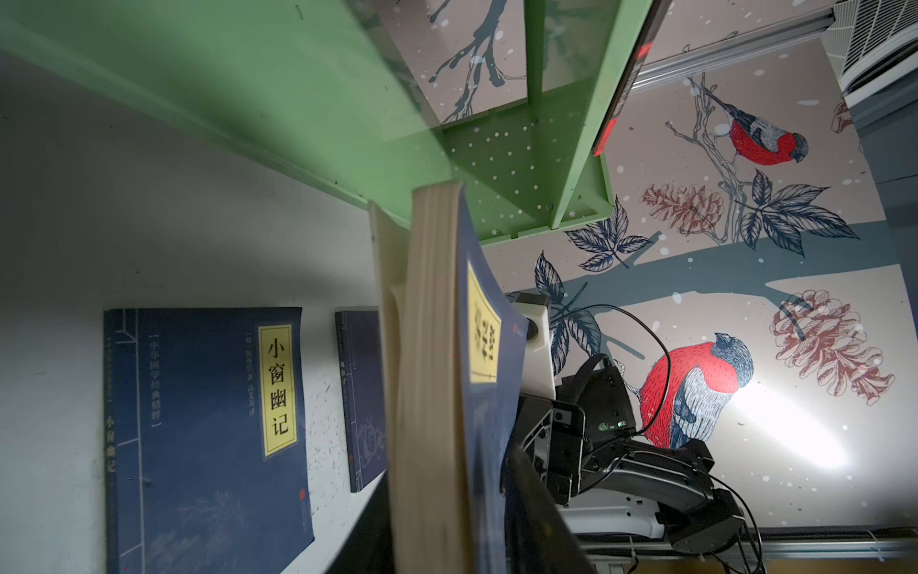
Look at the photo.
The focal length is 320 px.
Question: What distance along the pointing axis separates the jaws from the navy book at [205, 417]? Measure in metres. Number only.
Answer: 0.088

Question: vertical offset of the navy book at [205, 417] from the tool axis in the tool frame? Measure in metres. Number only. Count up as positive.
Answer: -0.078

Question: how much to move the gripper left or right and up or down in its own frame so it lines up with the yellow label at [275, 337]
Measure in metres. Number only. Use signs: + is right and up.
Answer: [-0.147, -0.071]

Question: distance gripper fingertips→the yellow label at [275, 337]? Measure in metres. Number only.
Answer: 0.227

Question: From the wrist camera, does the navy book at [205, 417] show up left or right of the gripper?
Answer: left

